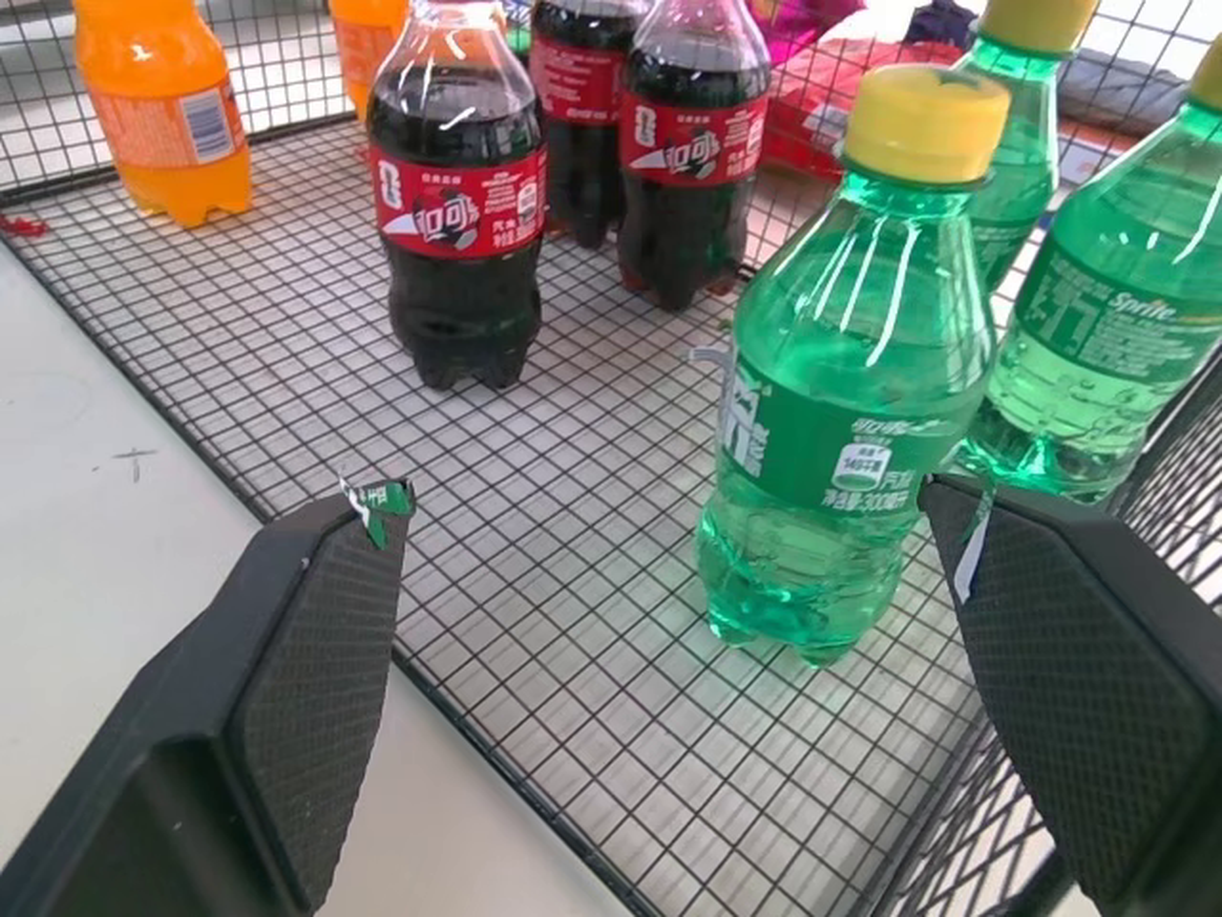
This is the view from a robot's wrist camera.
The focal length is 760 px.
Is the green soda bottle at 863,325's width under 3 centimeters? No
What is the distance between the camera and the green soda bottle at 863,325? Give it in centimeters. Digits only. 15.9
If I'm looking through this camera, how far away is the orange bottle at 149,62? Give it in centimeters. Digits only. 32.8
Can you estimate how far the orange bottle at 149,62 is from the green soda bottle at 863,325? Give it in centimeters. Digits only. 33.8
